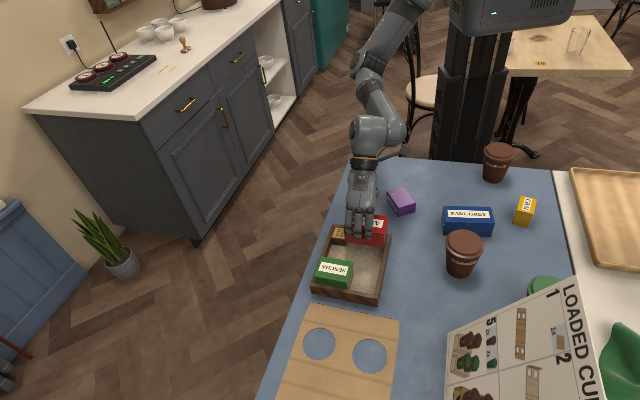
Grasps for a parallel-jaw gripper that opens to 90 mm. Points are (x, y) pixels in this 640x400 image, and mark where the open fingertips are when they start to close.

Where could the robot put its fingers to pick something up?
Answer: [[511, 209], [536, 215]]

